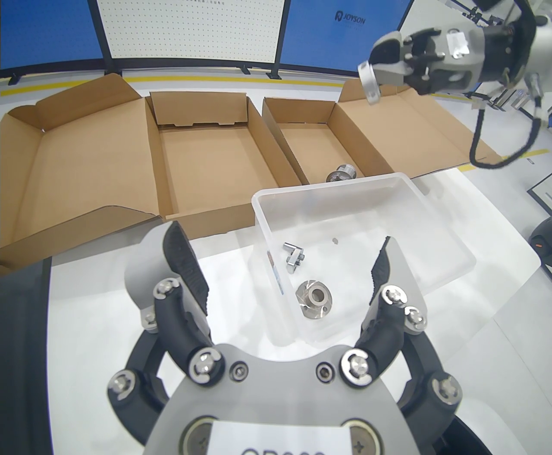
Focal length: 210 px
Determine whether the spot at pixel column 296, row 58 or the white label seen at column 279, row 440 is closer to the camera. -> white label seen at column 279, row 440
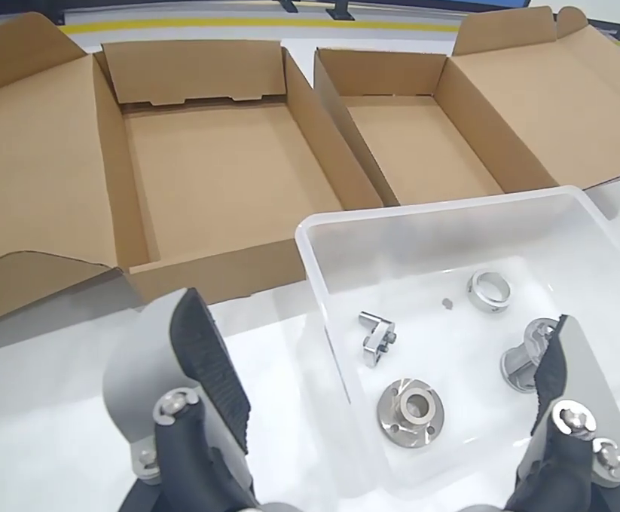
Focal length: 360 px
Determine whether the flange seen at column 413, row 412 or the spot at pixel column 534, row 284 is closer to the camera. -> flange seen at column 413, row 412
